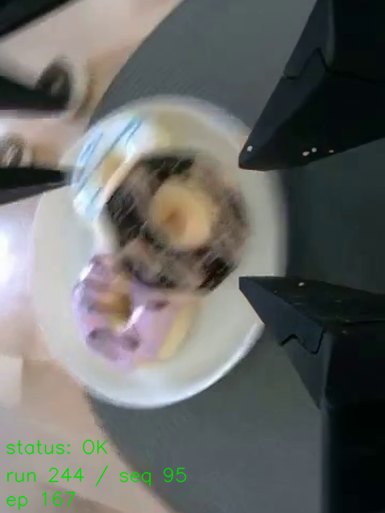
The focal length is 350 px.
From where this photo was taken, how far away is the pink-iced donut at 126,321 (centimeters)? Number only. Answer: 21.6
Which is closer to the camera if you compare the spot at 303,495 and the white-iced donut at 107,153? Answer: spot at 303,495
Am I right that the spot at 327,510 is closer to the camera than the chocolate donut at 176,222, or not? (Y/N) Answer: Y.
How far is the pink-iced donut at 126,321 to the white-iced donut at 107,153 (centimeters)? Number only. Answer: 11.3
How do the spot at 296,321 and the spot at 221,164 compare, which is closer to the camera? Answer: spot at 296,321
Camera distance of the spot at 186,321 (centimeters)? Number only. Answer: 20.7
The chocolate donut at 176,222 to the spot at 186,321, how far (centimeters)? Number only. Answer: 6.2
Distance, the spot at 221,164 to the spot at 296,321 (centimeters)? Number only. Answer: 15.6
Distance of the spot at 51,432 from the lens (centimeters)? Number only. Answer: 28.8
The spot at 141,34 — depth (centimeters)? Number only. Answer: 27.5
